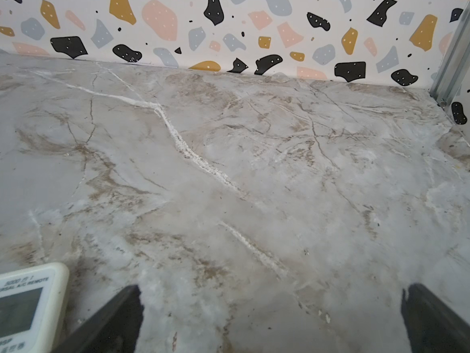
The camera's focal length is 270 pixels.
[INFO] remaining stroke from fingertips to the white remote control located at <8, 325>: 1.4 in
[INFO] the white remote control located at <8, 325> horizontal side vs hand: Left
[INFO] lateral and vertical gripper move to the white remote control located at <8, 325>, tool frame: 6.0 in to the left and 2.8 in down
